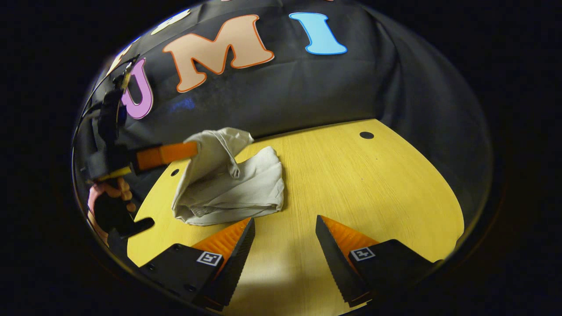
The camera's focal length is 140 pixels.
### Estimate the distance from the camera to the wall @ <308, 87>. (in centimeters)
42.8 cm

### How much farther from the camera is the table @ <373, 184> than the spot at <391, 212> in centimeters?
7.4 cm

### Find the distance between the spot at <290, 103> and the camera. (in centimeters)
46.9 cm

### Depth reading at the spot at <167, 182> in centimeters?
46.8 cm

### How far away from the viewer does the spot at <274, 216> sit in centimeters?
28.0 cm

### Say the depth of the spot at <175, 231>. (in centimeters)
26.4 cm

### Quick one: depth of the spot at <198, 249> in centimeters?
7.5 cm

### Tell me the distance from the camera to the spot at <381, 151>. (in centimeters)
37.2 cm

